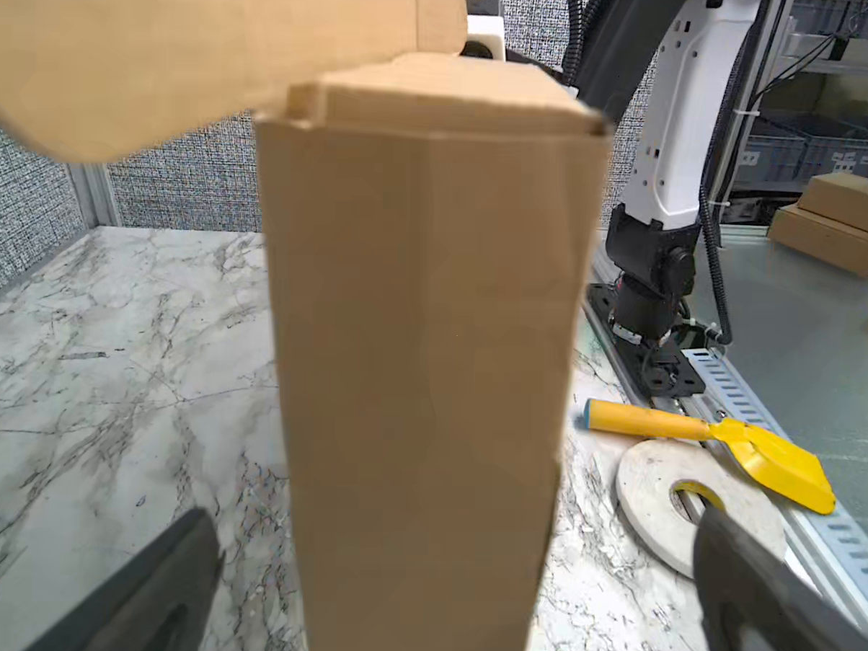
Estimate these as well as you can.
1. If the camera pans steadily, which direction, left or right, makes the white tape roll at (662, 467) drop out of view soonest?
Left.
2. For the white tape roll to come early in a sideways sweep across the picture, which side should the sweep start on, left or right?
Right.
